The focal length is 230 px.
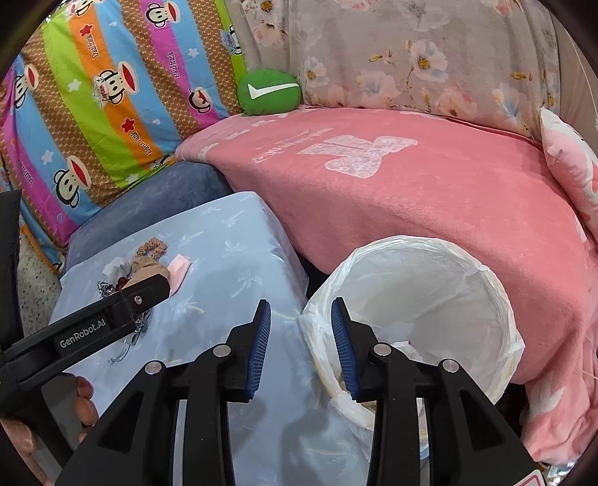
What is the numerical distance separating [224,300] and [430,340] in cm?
36.5

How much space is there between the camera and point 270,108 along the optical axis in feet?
3.446

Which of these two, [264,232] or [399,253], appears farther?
[264,232]

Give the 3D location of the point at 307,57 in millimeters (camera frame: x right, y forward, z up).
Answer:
(31, 832, 940)

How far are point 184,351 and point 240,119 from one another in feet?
3.815

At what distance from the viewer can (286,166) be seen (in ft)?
1.571

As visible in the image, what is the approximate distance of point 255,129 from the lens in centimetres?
80.7

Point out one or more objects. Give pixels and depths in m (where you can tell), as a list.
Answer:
- green round cushion (269,92): 1.006 m
- floral cover (411,56)
- monkey-print pillow (112,97)
- pink blanket (411,194): 0.331 m
- white bag (497,292): 0.202 m

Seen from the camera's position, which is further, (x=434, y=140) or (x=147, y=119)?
(x=147, y=119)

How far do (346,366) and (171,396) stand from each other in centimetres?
7.0

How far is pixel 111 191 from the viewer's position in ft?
2.508

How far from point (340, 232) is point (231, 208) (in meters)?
0.234

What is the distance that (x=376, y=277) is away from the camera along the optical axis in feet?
1.062

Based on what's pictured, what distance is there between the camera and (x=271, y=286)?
298 mm

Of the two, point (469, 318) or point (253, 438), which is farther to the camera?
point (469, 318)

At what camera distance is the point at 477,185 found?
0.321 meters

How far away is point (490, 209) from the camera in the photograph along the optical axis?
27.2 cm

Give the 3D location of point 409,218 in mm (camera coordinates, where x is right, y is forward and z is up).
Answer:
(161, 316, 49)
